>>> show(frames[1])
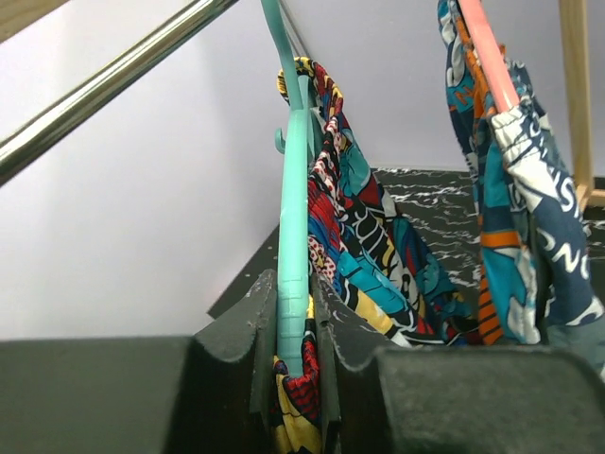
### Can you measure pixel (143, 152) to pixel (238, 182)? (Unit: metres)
About 0.218 m.

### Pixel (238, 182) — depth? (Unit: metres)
About 0.841 m.

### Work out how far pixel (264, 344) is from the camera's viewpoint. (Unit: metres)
About 0.085 m.

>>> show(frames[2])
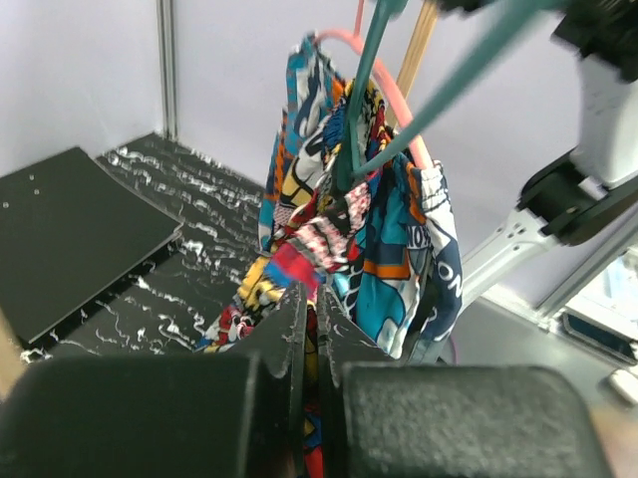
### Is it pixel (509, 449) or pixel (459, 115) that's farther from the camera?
Pixel (459, 115).

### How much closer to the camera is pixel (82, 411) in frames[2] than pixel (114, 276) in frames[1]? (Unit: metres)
0.662 m.

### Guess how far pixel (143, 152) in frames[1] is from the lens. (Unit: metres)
About 0.692 m.

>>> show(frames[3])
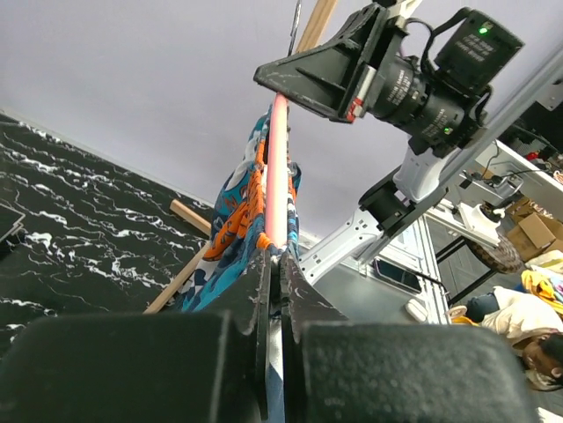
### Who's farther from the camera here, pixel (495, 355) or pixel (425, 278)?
Pixel (425, 278).

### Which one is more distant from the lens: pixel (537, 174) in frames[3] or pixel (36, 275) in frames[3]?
Pixel (537, 174) in frames[3].

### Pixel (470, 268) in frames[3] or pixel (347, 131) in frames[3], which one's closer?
Pixel (347, 131) in frames[3].

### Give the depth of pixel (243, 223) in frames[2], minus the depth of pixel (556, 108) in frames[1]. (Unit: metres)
0.192 m.

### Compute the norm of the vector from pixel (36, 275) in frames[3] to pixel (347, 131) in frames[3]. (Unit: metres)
About 0.640 m.

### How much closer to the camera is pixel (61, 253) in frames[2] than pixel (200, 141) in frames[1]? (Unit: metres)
0.133 m.

